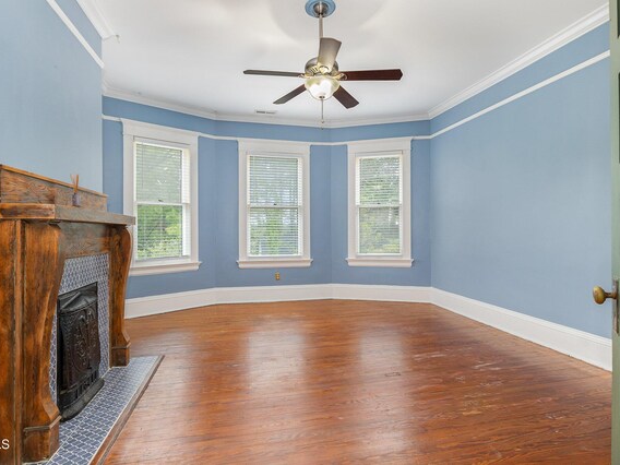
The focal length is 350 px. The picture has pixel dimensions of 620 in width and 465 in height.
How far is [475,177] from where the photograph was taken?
4254 millimetres

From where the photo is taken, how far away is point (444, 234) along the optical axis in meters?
4.89

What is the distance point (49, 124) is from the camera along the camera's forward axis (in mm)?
2127

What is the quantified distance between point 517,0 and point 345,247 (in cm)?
368

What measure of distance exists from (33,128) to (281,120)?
381 centimetres

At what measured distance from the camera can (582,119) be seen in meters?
2.88

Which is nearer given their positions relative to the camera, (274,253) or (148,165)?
(148,165)

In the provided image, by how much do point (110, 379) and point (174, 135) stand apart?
3235 mm

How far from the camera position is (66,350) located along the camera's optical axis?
2080mm

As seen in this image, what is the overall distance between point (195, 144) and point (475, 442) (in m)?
4.65

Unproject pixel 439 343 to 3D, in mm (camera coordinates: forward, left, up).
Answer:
(3394, -1258, -1075)

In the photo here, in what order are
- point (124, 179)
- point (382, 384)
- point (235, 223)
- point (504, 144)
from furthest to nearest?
point (235, 223) > point (124, 179) > point (504, 144) > point (382, 384)

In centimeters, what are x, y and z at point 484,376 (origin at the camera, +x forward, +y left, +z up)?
(264, -132, -109)

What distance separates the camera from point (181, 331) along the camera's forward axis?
3903 millimetres

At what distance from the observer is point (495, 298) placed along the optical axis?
12.9 feet

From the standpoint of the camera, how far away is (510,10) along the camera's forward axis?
270cm

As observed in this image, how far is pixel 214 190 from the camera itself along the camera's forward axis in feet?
17.1

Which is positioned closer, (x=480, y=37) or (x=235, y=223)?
(x=480, y=37)

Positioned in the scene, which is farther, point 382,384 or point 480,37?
point 480,37

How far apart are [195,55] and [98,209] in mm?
1841

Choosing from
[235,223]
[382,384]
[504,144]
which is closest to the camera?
[382,384]

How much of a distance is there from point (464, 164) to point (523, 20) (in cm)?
185

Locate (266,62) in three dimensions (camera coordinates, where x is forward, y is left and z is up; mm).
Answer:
(3595, 431, 1712)
